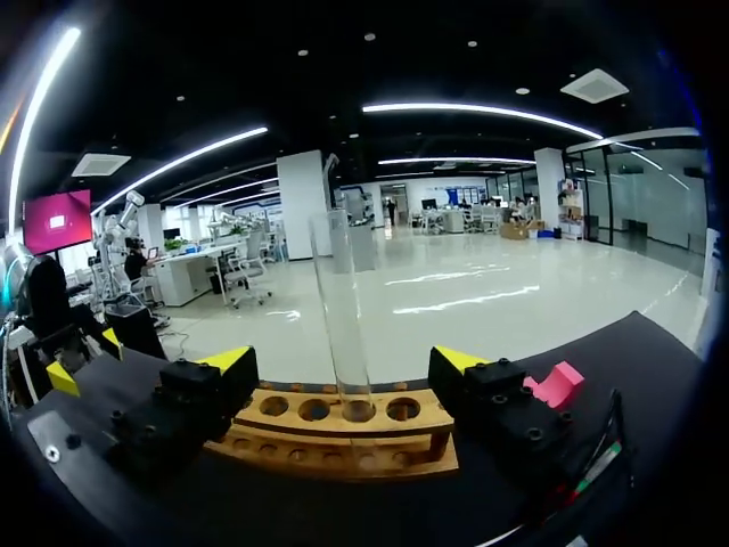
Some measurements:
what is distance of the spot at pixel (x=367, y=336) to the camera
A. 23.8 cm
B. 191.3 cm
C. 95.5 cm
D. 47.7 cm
B.
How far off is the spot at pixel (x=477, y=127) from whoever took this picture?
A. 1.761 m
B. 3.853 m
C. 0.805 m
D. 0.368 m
B.
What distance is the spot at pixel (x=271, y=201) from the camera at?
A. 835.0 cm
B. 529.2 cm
B.
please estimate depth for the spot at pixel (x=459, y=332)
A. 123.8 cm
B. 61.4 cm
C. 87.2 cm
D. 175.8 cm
D.
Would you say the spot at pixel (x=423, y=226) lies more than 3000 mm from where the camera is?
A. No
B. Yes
B.
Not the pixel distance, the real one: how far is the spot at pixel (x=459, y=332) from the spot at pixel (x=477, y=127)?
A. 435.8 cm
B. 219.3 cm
A.
